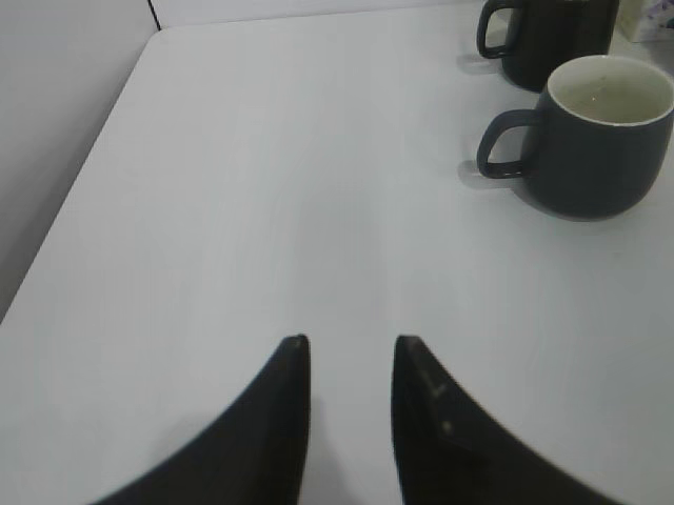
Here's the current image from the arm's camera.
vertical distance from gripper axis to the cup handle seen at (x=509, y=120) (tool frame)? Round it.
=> 2 centimetres up
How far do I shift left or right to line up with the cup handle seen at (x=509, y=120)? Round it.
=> 11 centimetres to the right
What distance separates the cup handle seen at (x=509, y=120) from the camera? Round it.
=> 35 centimetres
